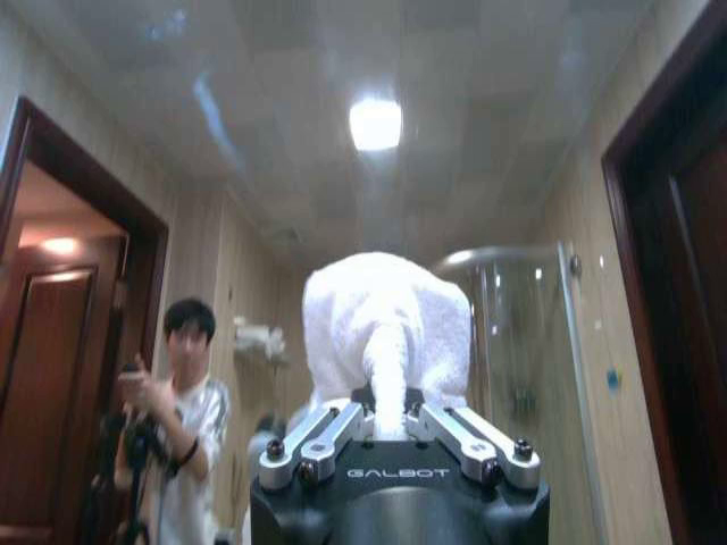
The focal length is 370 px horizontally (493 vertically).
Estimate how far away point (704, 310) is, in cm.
118.2
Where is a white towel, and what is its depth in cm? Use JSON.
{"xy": [387, 324], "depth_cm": 18.9}
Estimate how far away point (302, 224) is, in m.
2.40
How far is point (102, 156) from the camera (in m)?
1.55
